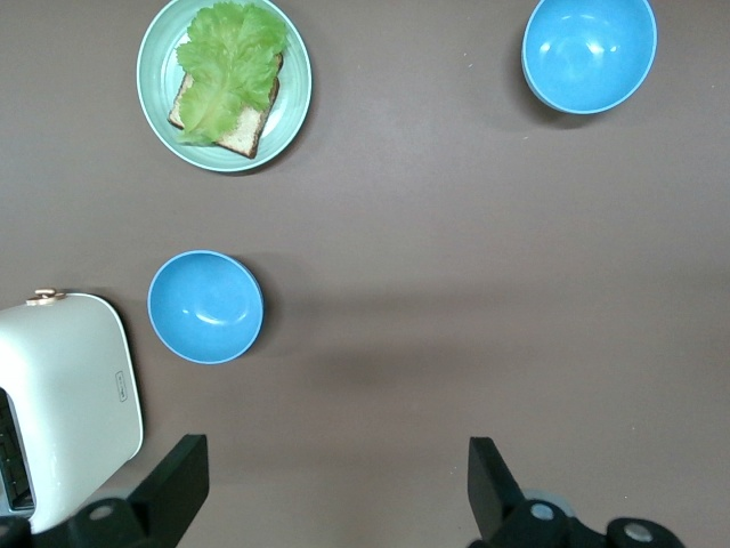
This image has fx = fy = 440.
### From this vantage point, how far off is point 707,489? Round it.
The camera is 58 centimeters from point 707,489.

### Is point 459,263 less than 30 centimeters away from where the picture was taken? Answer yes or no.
no

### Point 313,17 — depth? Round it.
50 centimeters from the camera.

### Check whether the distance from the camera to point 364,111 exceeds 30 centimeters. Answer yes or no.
yes

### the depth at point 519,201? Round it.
Somewhere near 52 centimeters.

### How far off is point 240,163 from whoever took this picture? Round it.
Estimated at 52 centimeters.

